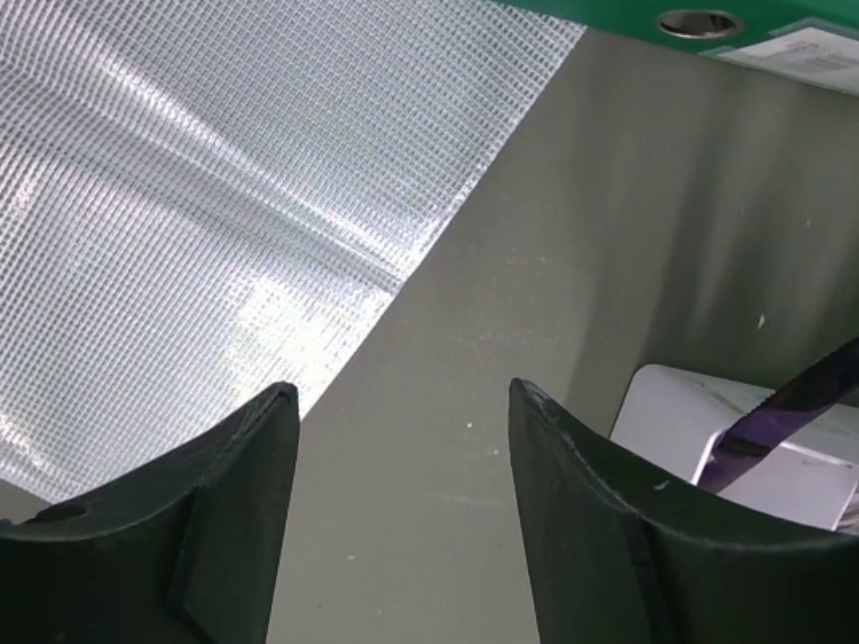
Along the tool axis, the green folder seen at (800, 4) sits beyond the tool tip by 117 millimeters.
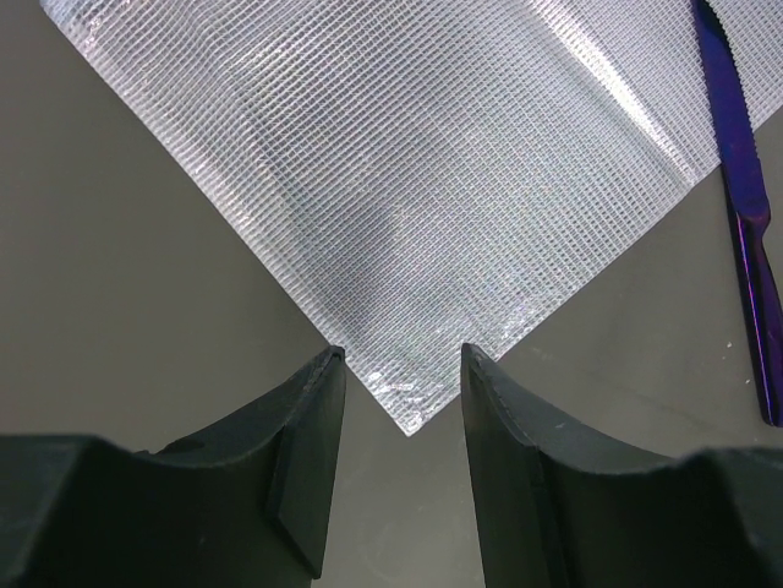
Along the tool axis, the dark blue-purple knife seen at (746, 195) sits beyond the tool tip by 105 millimeters.
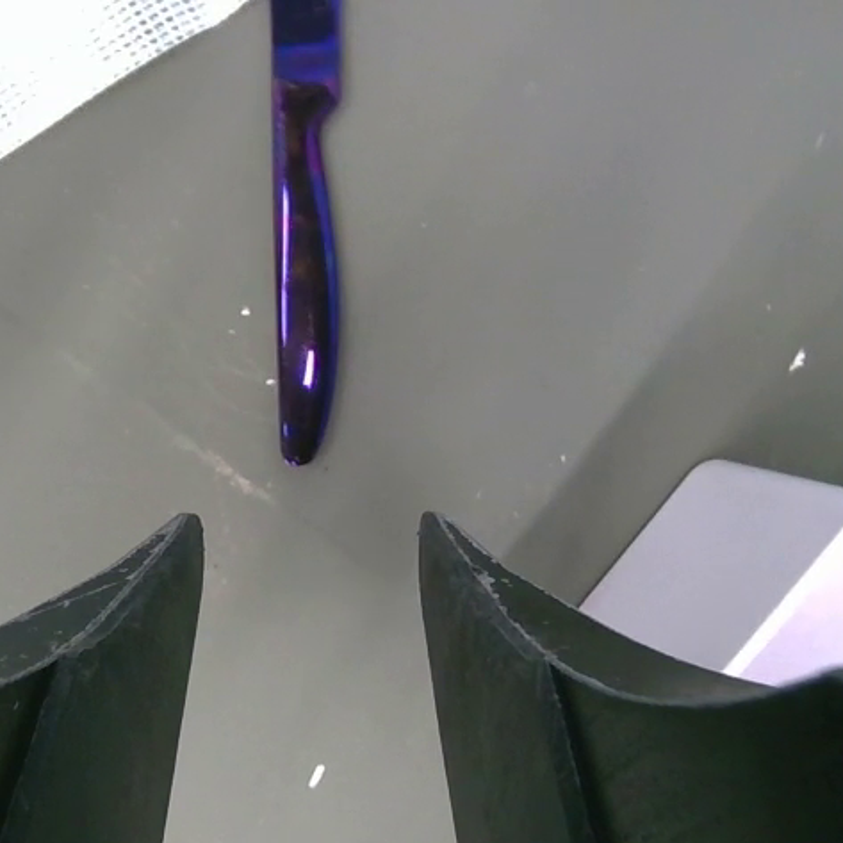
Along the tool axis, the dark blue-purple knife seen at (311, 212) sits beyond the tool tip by 91 millimeters.
